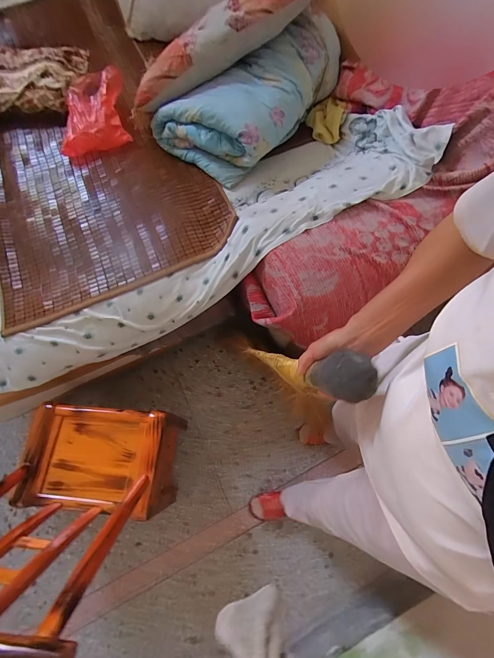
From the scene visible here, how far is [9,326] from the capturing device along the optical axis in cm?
85.3

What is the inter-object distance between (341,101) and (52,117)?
114.3 centimetres

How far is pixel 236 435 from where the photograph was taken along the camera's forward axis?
1.128 m

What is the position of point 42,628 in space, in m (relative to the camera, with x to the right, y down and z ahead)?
(-0.297, 0.435, 0.424)

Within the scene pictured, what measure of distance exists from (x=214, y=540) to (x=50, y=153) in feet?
5.102

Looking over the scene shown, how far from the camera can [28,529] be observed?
0.667 metres

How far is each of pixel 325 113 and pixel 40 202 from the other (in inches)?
42.54

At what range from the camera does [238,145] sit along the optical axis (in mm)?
919

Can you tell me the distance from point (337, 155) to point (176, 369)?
1023 mm

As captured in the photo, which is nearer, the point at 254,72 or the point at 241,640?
the point at 241,640

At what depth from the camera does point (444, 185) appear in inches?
32.73

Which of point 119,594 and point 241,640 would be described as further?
point 119,594

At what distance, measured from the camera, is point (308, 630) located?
0.886 m

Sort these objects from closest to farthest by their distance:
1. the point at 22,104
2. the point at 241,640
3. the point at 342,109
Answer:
the point at 241,640 < the point at 342,109 < the point at 22,104

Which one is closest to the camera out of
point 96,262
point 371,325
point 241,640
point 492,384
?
point 492,384

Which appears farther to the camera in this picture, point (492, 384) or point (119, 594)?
point (119, 594)

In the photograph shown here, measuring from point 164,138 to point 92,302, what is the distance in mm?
661

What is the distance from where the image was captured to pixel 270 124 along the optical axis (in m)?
0.892

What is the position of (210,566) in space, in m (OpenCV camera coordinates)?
(-0.124, 0.799, 0.979)

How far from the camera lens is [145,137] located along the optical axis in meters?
1.127

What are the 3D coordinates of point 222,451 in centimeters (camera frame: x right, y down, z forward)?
(-9.4, 46.6, 110.9)

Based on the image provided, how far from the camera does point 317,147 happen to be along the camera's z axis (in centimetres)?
106.2

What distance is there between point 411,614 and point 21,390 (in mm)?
1194
